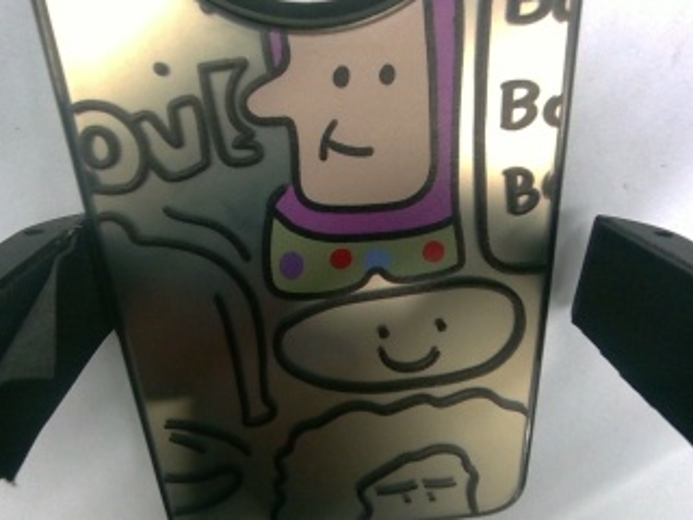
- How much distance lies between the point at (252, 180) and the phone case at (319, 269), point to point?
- 16 mm.
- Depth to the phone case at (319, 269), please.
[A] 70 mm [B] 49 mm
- A
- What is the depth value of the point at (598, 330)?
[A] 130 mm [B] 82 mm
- B
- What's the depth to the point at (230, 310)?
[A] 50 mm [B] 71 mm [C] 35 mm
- B
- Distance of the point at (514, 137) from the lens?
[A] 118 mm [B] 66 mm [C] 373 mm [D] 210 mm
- B
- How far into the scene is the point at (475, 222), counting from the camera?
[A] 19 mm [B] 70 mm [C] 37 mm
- B
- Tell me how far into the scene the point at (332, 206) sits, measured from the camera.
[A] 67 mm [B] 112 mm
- A
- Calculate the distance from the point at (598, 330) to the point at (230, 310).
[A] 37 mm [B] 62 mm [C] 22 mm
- B
